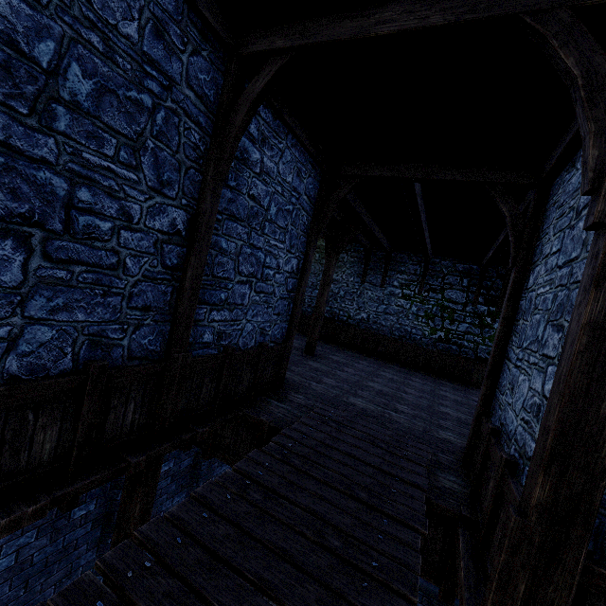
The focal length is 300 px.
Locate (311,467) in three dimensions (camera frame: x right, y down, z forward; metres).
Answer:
(0.10, 2.00, 3.69)

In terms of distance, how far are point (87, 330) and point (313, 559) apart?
2818 mm

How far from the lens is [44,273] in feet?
8.08

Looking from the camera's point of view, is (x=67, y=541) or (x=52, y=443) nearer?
(x=52, y=443)

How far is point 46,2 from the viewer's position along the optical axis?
83.4 inches

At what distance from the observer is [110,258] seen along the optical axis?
290cm

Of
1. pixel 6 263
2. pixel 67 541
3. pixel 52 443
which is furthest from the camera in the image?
pixel 67 541

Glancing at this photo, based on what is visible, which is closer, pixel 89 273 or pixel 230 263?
pixel 89 273

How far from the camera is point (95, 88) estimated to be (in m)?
2.48

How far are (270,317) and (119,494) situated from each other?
3.79m

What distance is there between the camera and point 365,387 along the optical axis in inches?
333

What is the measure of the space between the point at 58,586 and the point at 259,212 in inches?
248

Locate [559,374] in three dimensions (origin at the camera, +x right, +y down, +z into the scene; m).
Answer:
(1.88, 0.52, 2.22)

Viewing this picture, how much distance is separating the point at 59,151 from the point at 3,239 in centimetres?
79

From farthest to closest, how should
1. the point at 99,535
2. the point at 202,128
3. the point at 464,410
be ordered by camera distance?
the point at 464,410, the point at 99,535, the point at 202,128

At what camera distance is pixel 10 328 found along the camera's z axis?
236 cm

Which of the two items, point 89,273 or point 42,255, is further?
point 89,273

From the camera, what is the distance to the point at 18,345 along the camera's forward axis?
7.95ft

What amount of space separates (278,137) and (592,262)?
4.28 metres

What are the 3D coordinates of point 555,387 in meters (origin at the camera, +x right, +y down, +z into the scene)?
(1.86, 0.62, 2.23)

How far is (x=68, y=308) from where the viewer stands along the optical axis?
2.68m

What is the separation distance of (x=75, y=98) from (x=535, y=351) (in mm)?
5087

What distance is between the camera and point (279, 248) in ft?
18.3
